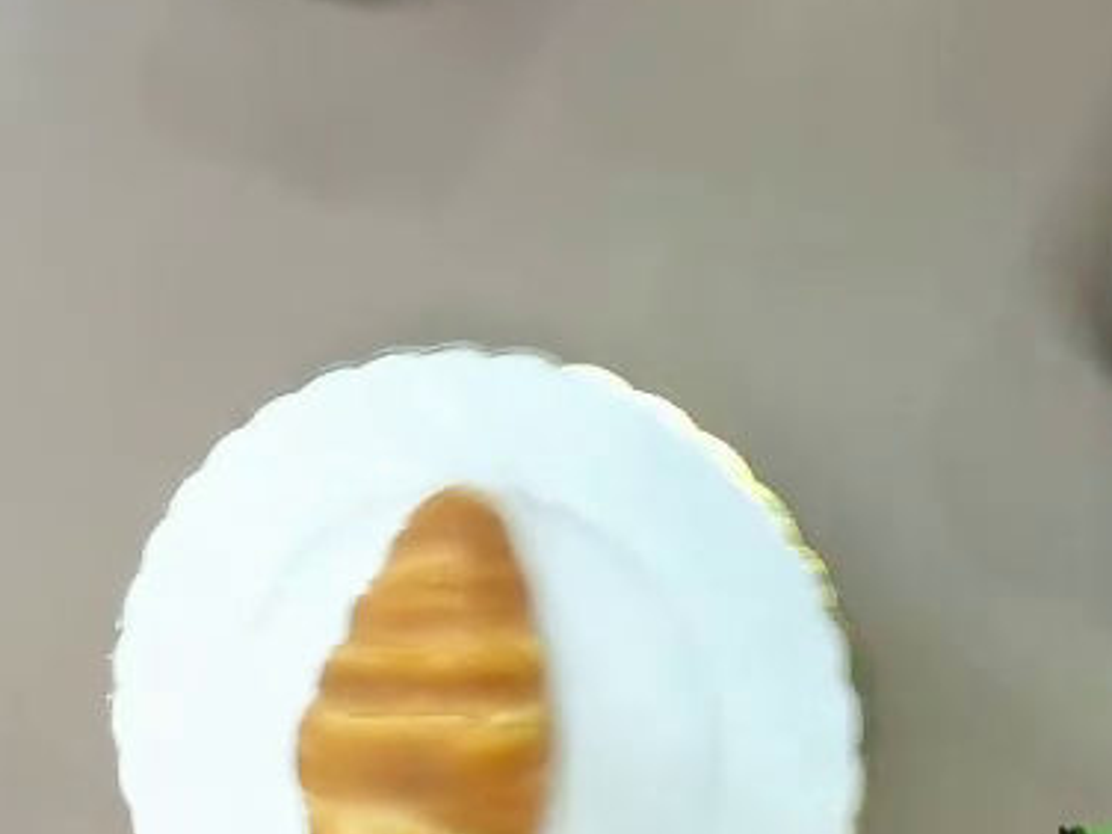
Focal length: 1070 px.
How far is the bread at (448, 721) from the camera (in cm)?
28.5
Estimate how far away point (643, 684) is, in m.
0.286
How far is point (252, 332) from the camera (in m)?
0.300
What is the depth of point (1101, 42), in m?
0.277
